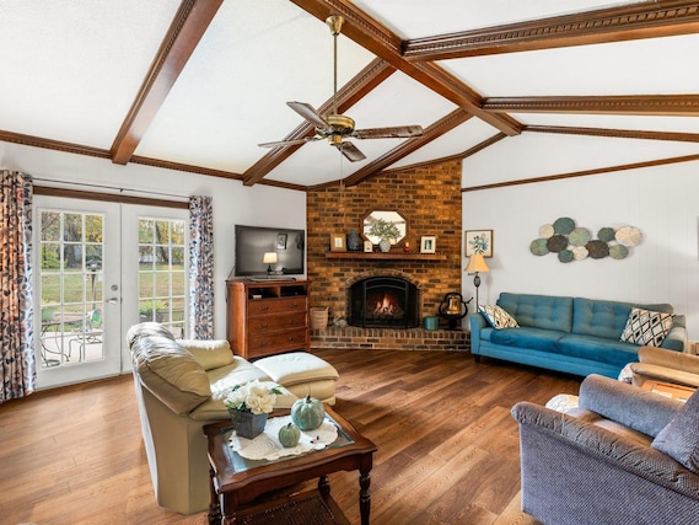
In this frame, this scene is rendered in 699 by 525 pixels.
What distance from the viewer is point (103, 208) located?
3716 mm

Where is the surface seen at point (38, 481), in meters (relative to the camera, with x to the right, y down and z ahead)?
(-1.89, 1.33, 2.04)

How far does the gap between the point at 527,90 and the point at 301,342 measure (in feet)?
12.6

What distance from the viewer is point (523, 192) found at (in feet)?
16.7

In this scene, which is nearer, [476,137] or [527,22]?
[527,22]

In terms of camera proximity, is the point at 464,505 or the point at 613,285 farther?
the point at 613,285

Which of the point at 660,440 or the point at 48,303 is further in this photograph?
the point at 48,303

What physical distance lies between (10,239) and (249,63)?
107 inches

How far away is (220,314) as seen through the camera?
4.68 metres

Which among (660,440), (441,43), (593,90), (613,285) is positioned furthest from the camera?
(613,285)

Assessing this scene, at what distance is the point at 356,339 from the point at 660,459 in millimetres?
4059

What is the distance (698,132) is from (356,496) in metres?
4.71

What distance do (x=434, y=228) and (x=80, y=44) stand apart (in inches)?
183

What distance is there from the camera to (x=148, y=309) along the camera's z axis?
13.3 ft

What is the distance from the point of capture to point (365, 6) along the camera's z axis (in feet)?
7.32

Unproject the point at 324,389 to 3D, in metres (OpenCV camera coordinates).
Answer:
(-0.21, 1.06, 2.94)

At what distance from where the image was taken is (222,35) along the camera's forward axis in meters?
2.29

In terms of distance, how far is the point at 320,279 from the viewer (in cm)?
565

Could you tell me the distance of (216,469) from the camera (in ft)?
4.57

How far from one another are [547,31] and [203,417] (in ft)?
9.59

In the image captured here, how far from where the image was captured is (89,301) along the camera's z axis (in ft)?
12.0

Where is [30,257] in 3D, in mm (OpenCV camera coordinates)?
(-3076, -47, 3238)

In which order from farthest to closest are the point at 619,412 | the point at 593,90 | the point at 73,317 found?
the point at 73,317
the point at 593,90
the point at 619,412
